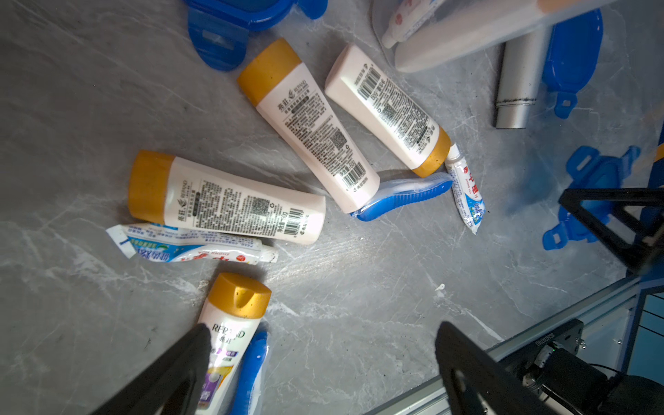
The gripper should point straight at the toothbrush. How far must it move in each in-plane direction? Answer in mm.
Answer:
Right: 68 millimeters, then up: 3 millimeters
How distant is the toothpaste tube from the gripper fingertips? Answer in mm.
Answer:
104 millimeters
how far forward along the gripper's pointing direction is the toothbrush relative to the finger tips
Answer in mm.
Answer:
123 millimeters
